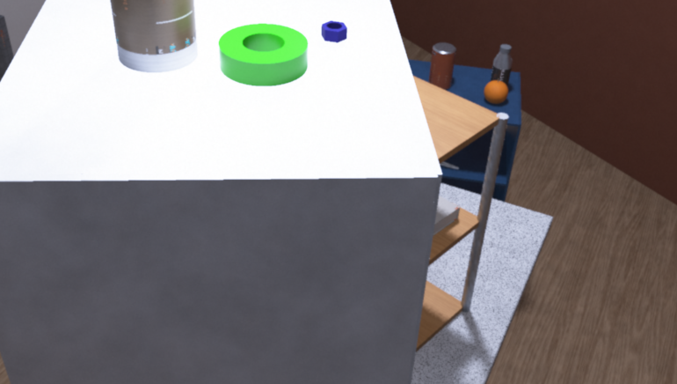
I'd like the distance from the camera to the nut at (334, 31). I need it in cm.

Its depth is about 62 cm.

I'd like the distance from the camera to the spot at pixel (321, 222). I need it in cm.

Its depth is about 50 cm.

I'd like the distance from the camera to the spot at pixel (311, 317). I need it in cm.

Its depth is about 55 cm.

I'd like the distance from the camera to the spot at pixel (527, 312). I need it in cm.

Its depth is about 266 cm.

